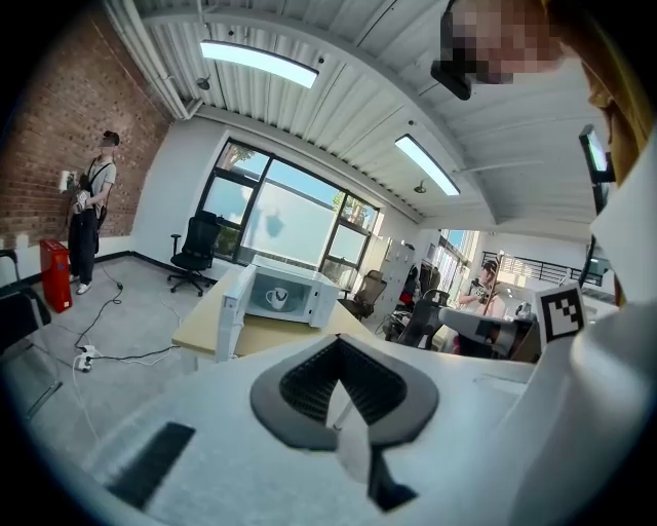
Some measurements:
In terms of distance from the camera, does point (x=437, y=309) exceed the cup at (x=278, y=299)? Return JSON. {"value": true}
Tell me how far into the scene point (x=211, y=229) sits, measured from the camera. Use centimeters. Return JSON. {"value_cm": 195.8}
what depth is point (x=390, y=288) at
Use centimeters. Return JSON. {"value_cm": 305.5}
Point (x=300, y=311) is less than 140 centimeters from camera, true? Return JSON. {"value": true}
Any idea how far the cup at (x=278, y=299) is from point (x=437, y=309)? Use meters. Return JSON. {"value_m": 1.441}
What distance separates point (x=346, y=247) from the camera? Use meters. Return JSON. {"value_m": 3.340}
